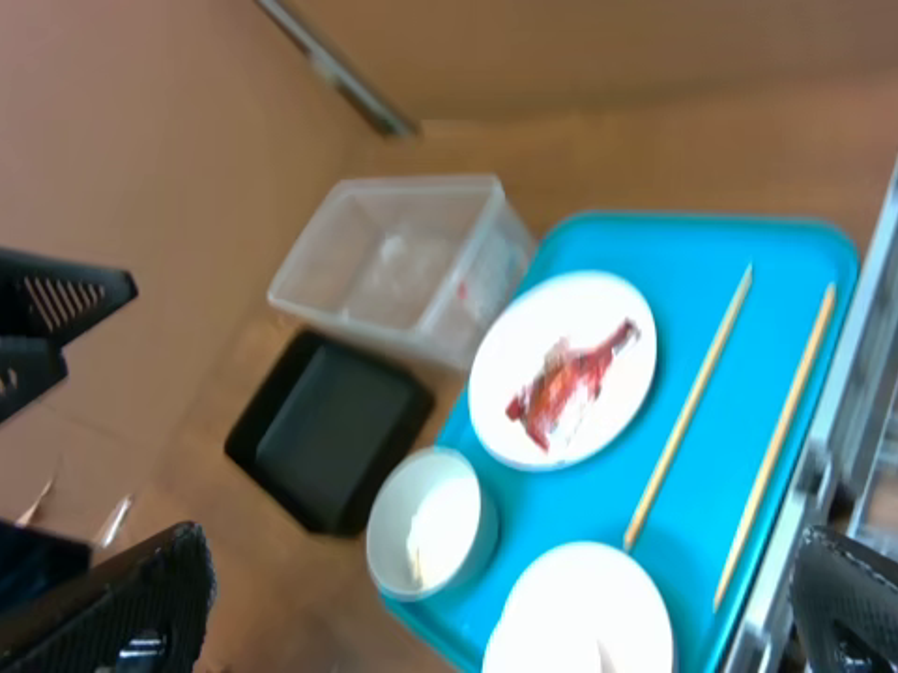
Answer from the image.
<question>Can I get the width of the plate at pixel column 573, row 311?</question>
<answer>18.8 cm</answer>
